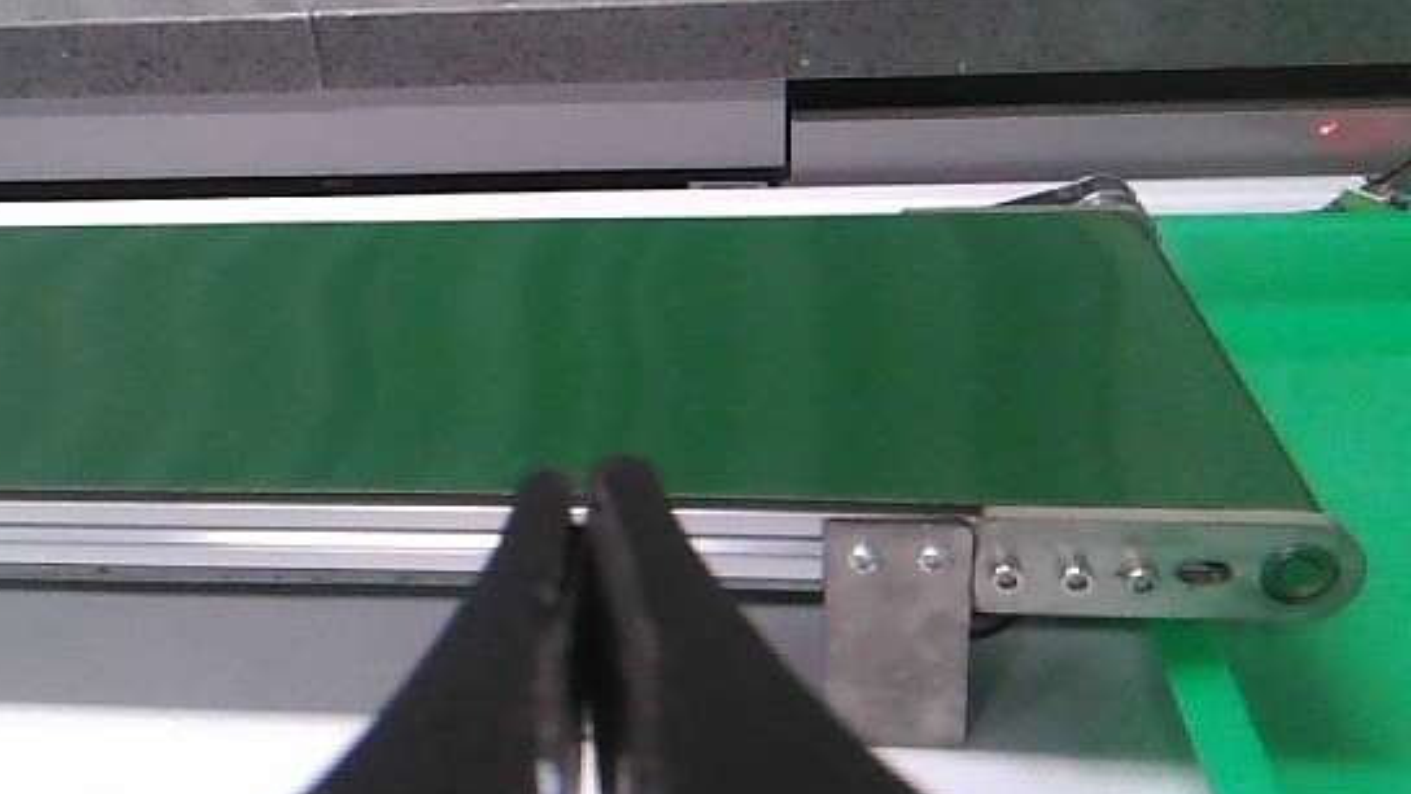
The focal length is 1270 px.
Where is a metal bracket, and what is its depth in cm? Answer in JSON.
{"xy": [896, 569], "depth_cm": 28.8}
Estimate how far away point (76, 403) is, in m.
0.35
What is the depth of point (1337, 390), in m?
0.42
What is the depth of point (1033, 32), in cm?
55.0
